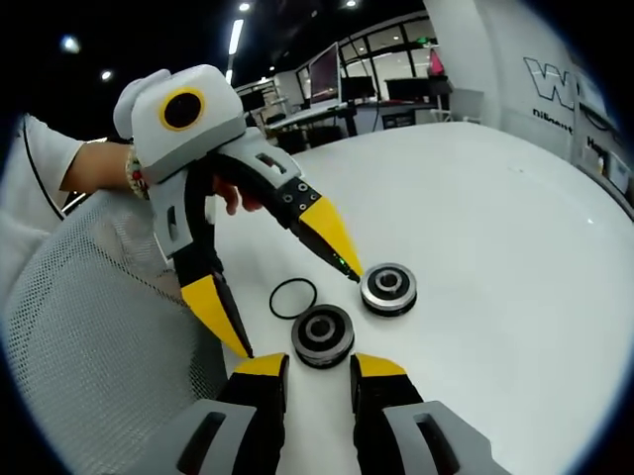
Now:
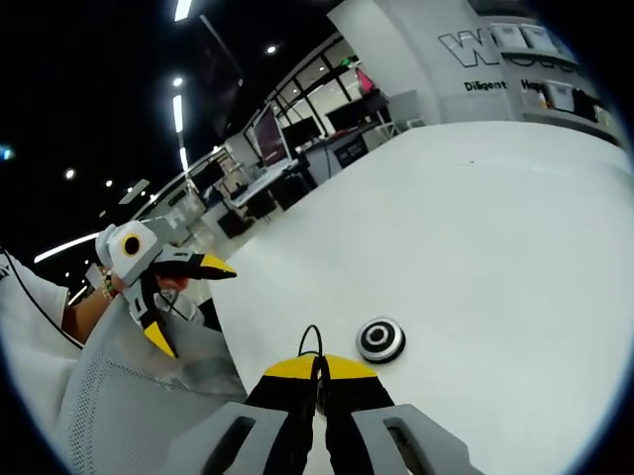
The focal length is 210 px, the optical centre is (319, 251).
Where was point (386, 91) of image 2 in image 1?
[454, 81]
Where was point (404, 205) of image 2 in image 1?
[444, 176]
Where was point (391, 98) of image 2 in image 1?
[456, 89]
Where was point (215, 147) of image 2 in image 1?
[263, 78]
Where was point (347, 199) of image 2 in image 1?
[386, 153]
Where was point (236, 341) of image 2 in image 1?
[226, 251]
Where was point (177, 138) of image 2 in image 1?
[228, 59]
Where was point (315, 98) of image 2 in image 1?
[380, 62]
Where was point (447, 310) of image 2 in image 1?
[466, 286]
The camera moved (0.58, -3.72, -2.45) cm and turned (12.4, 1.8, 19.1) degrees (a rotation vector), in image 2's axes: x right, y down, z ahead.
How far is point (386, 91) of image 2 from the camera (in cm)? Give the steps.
In image 1: (454, 81)
Lens distortion: too large to triangulate
Depth by eye: about 176.8 cm
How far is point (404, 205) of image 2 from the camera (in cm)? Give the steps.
In image 1: (444, 176)
Lens distortion: too large to triangulate
Depth by eye: about 34.6 cm
